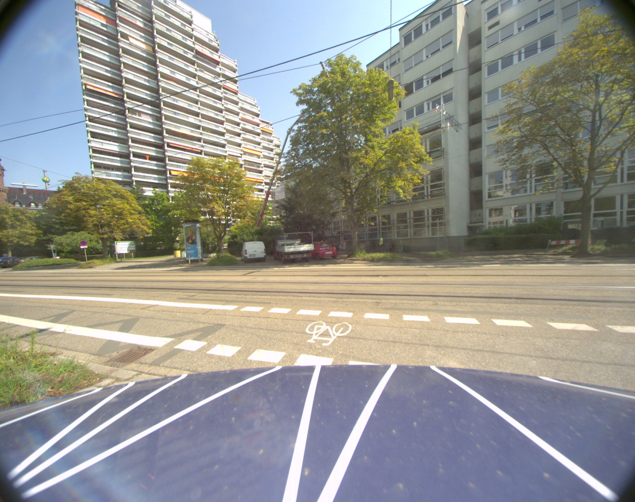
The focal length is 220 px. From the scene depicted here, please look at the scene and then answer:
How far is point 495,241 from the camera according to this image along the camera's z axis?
17.8 m

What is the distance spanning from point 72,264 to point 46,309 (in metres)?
35.3

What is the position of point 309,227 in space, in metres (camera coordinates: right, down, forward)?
(-0.87, -2.51, 21.51)

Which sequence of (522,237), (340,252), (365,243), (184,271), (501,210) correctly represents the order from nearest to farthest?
(184,271)
(522,237)
(340,252)
(365,243)
(501,210)

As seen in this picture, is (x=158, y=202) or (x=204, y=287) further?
(x=158, y=202)

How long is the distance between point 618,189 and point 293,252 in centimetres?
2836

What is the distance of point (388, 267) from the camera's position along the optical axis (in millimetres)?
11200

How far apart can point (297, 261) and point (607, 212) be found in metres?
27.7

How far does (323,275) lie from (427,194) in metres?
17.8

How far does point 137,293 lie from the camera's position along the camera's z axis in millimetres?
8322

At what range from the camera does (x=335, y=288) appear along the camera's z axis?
700 cm

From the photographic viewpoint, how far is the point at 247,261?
1817 cm

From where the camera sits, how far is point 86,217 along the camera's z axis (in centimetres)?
2654

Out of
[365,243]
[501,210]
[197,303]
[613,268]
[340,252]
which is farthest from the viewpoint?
[501,210]

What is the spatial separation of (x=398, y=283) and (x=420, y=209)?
1831cm

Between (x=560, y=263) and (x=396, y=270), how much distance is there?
7230 mm

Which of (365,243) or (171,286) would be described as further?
(365,243)

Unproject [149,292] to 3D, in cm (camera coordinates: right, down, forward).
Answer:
(-645, 149, 847)

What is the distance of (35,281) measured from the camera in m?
14.2

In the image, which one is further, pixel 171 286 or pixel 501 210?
pixel 501 210

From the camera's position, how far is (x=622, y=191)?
19.0 metres

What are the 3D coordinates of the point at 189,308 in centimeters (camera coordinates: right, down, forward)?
(-350, 149, 605)

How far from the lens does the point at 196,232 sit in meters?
22.0
